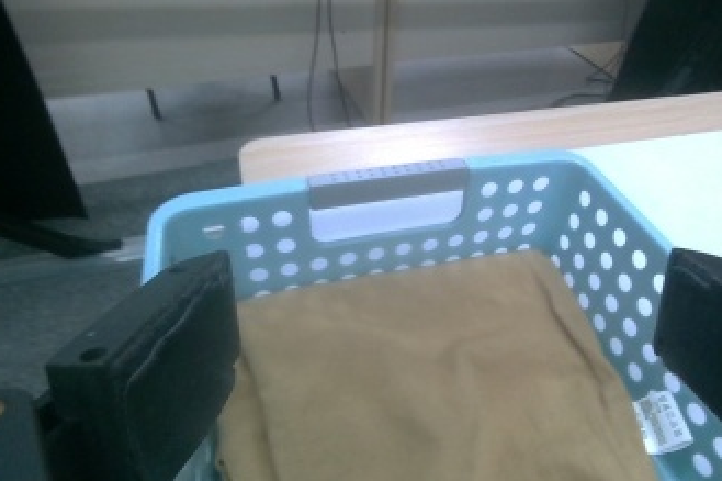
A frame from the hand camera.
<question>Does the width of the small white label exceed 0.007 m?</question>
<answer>Yep</answer>
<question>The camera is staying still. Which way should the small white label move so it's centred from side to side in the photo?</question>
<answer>Left</answer>
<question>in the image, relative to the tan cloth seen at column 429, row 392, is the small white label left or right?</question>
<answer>Right</answer>
